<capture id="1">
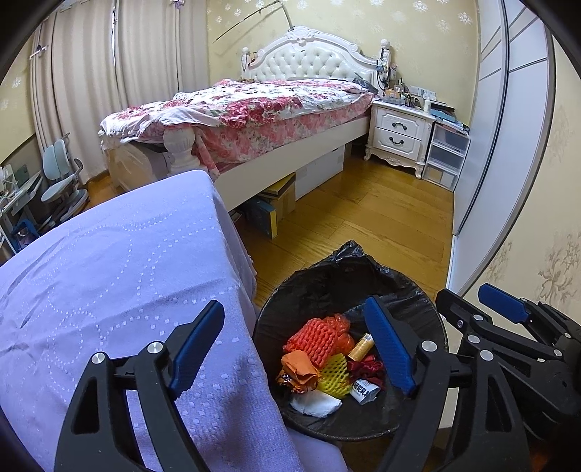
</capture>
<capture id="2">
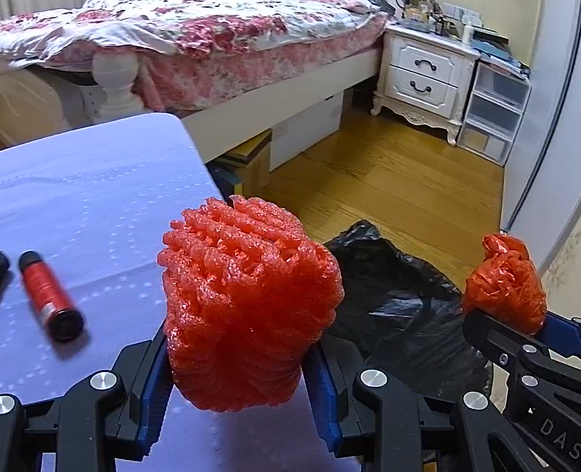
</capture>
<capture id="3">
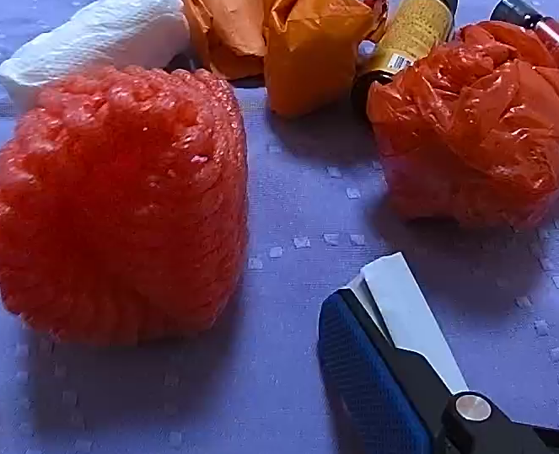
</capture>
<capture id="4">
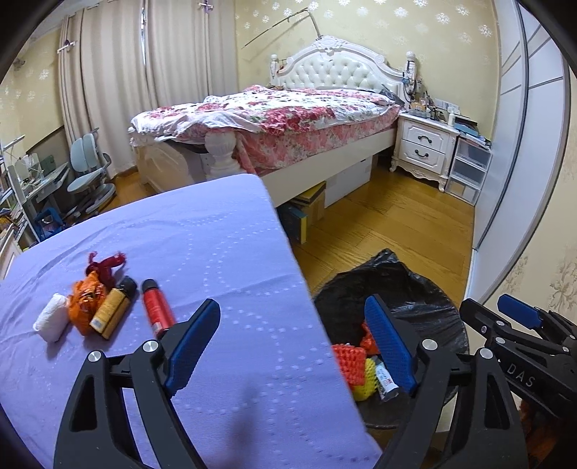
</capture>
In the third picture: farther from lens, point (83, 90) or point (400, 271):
Point (400, 271).
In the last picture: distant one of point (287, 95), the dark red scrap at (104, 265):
Point (287, 95).
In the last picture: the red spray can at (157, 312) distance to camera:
147 mm.
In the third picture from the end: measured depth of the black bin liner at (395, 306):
417 mm.
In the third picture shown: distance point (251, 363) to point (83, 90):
74 mm.
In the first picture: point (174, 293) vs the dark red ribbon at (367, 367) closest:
Point (174, 293).
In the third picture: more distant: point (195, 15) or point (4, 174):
Point (195, 15).
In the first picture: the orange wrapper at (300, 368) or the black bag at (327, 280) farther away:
The black bag.
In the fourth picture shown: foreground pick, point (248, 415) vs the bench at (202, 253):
Point (248, 415).
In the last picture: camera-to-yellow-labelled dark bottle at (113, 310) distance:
152 mm.
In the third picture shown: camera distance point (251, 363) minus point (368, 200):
-24 mm.
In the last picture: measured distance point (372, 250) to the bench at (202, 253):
977 mm.
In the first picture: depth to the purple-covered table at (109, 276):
172 mm.
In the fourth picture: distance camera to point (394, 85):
1550 mm.
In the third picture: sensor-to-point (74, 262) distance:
96 mm.
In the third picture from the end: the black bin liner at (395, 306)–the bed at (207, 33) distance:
709 mm.
